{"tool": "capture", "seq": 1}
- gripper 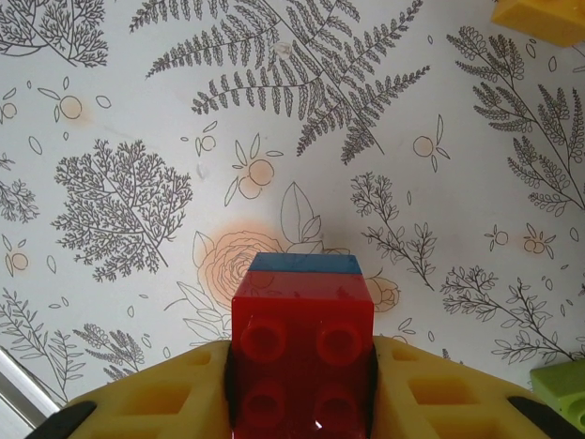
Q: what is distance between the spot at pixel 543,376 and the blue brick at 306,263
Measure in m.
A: 0.131 m
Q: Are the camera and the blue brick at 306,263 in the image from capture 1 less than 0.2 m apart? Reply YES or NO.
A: YES
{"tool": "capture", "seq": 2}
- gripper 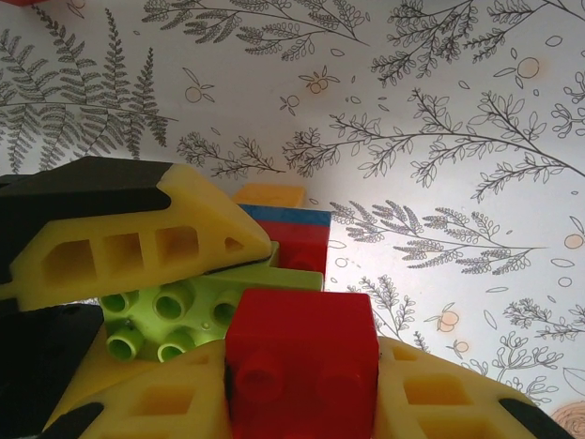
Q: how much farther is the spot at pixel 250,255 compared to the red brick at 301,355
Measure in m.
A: 0.030 m
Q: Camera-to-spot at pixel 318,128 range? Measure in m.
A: 0.185 m
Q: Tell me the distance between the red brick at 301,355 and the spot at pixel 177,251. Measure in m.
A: 0.044 m
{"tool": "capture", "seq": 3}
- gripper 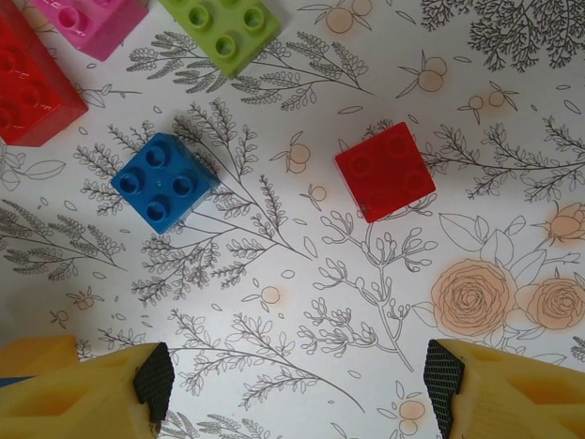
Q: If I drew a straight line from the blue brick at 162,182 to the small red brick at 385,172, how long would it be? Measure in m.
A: 0.092 m
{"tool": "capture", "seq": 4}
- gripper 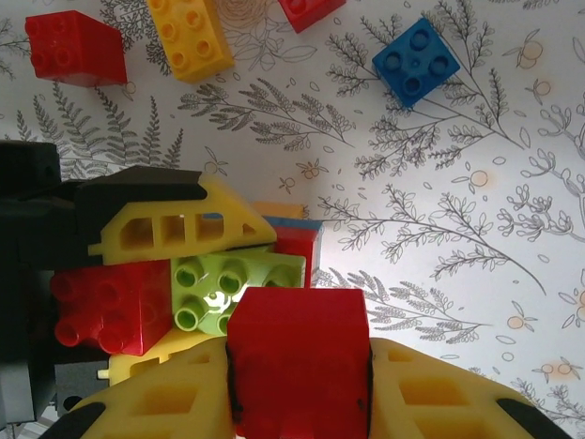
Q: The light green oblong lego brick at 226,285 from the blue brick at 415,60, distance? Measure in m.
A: 0.144 m
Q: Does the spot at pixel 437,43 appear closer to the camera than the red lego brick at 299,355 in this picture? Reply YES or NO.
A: NO
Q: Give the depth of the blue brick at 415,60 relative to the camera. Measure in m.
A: 0.182 m
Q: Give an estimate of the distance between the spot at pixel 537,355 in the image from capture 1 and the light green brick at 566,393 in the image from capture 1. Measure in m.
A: 0.019 m
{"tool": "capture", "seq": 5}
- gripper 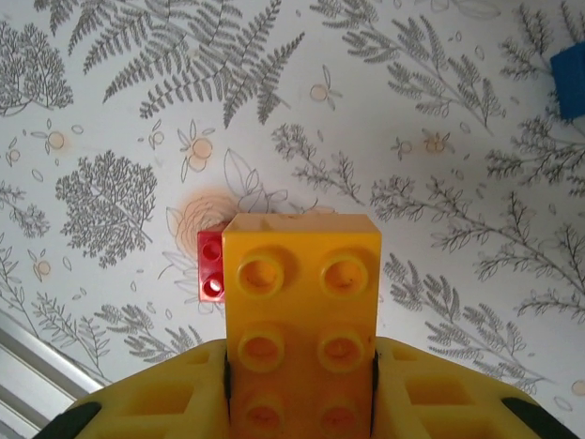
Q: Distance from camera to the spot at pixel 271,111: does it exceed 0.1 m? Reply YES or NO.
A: YES
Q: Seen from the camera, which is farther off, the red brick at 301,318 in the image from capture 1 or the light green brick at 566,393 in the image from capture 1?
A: the light green brick
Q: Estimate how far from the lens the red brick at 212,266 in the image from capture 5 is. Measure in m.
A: 0.164 m
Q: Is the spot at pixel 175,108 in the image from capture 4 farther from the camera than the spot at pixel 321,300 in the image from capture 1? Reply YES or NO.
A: YES
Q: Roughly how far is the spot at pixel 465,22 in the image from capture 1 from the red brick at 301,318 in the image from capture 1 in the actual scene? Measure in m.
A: 0.130 m
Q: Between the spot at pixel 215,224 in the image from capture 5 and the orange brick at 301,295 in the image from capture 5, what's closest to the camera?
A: the orange brick at 301,295 in the image from capture 5
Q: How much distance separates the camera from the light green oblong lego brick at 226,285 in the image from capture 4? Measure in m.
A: 0.129 m
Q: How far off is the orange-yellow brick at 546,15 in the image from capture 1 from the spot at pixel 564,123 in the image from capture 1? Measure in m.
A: 0.044 m
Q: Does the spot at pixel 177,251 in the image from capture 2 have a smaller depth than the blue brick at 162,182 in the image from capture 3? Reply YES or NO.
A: YES
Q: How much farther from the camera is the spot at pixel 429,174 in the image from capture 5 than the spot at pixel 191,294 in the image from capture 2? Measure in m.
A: 0.086 m
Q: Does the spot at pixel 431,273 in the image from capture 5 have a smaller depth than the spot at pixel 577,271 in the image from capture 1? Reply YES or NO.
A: NO
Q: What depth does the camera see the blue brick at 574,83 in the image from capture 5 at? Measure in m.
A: 0.167 m
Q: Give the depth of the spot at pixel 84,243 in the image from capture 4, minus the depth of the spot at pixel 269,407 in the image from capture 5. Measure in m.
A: 0.027 m
